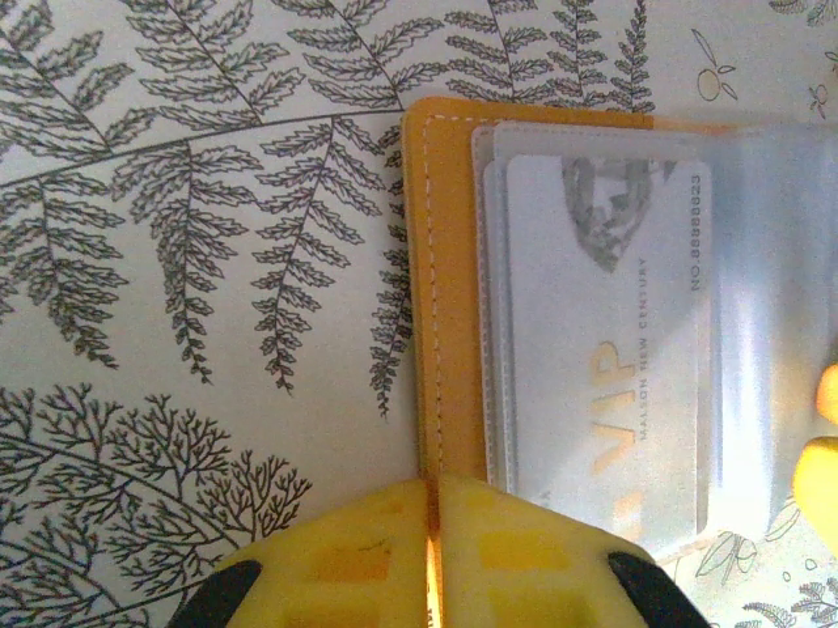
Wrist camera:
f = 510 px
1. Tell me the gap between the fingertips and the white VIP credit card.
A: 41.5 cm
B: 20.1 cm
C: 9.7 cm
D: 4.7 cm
D
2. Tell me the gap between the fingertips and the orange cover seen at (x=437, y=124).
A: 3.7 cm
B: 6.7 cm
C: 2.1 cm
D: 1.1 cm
B
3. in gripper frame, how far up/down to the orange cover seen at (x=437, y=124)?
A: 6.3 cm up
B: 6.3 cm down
A
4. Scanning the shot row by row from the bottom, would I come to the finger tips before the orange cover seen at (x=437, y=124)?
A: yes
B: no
A
